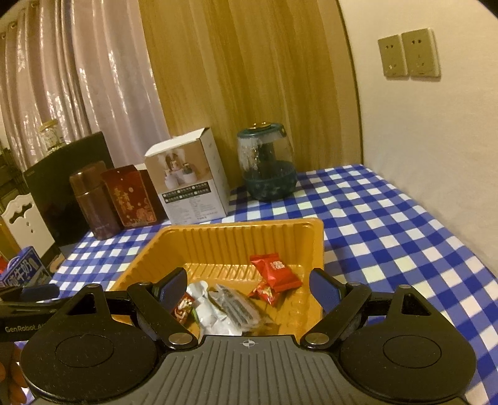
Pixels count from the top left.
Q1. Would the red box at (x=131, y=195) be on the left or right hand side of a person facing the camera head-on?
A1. right

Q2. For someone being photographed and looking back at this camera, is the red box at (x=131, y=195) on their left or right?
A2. right

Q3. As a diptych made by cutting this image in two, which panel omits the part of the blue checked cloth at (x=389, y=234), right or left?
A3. left

